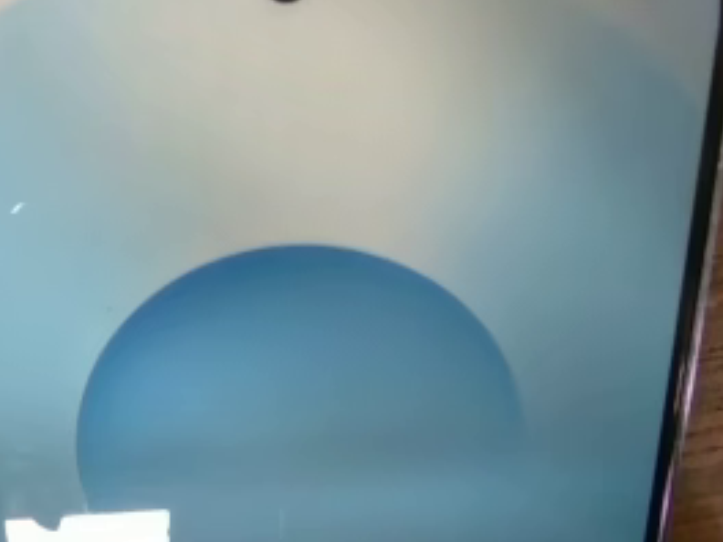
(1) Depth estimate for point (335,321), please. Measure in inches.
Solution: 3.2
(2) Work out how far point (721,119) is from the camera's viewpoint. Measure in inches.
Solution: 3.2
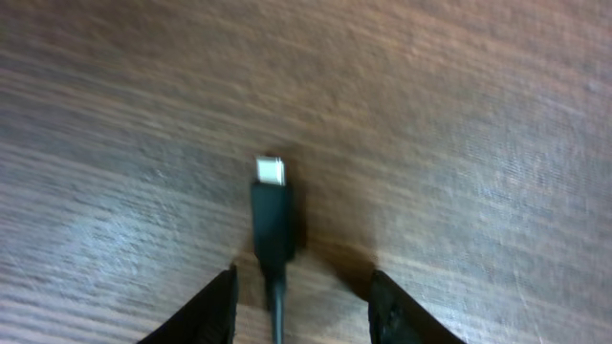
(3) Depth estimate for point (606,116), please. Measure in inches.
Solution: 3.3
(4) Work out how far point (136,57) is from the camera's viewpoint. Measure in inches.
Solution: 3.2
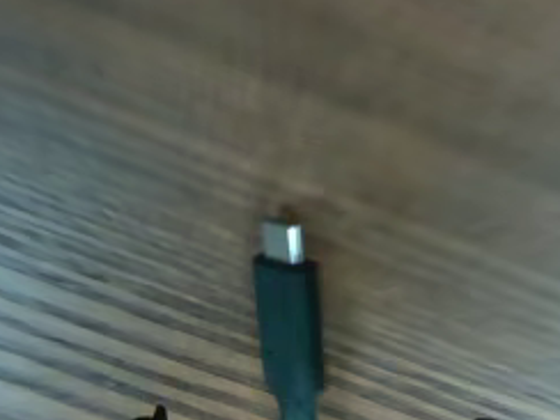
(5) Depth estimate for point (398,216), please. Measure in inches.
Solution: 4.9
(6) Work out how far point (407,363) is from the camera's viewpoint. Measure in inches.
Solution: 5.2
